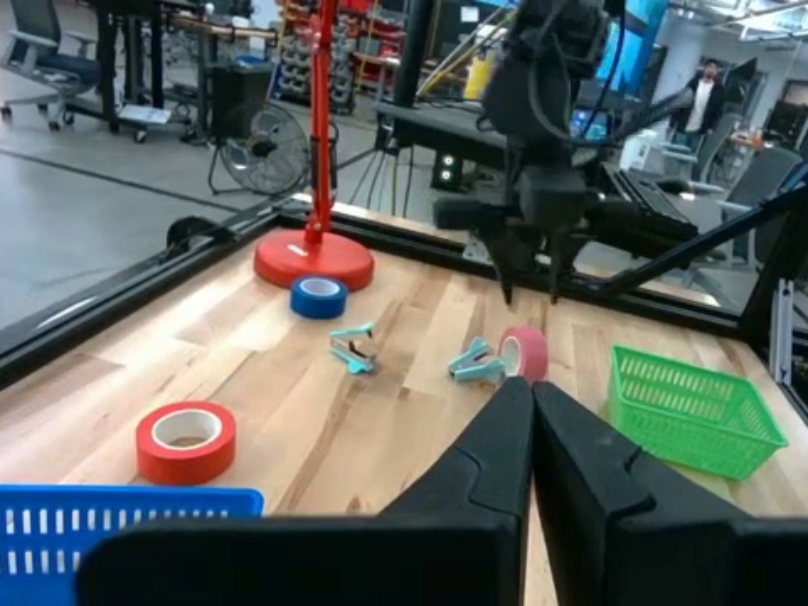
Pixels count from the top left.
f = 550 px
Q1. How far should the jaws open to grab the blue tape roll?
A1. Probably around 63 mm.

